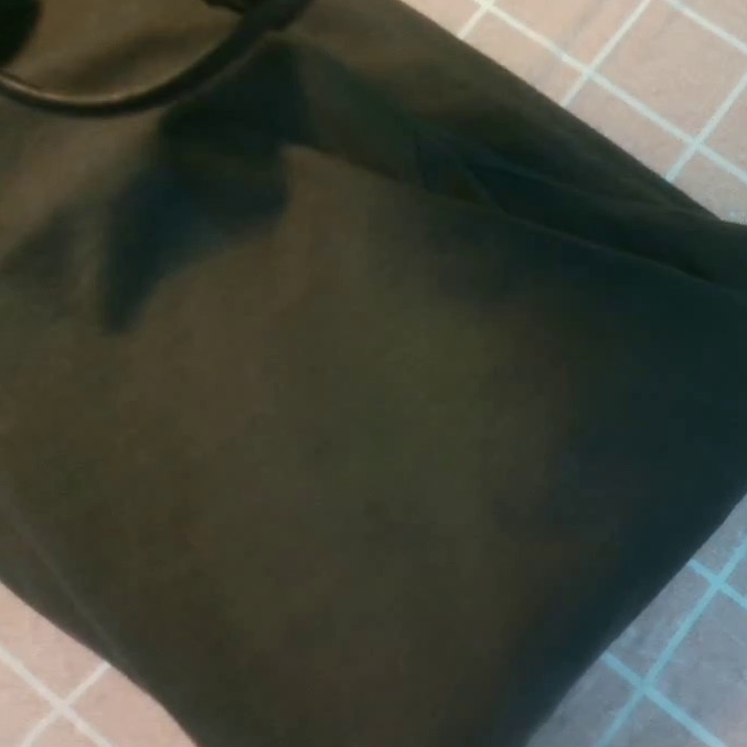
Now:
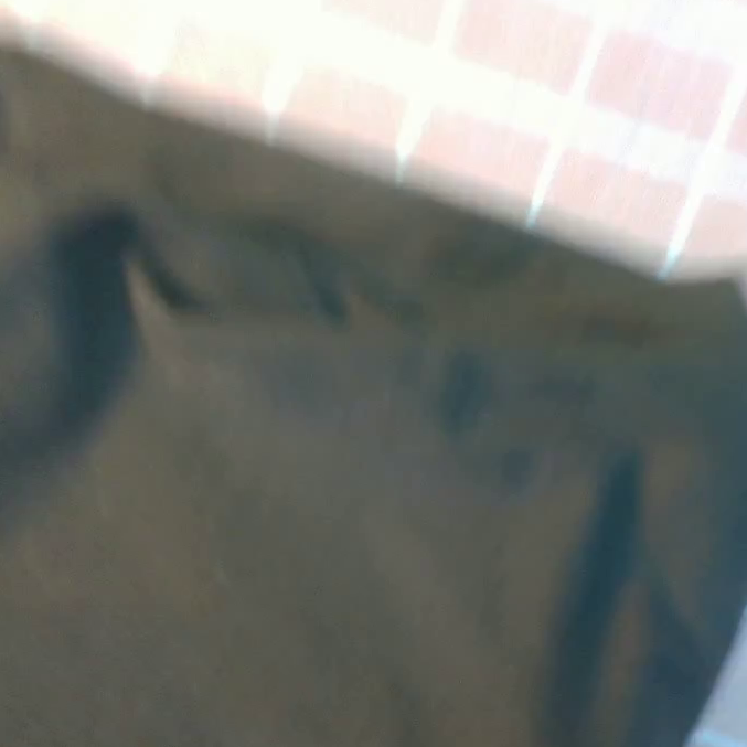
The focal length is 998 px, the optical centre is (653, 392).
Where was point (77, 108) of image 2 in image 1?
out of view
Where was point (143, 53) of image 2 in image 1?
out of view
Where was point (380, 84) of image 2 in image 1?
out of view
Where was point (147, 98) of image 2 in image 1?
out of view
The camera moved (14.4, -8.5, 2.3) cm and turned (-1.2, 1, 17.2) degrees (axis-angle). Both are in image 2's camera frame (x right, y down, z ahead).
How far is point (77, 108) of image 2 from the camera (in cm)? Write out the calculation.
Match in image 1: out of view, so can't triangulate
Estimated depth ~ 33.8 cm
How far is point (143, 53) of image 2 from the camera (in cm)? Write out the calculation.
Match in image 1: out of view, so can't triangulate
Estimated depth ~ 33.6 cm
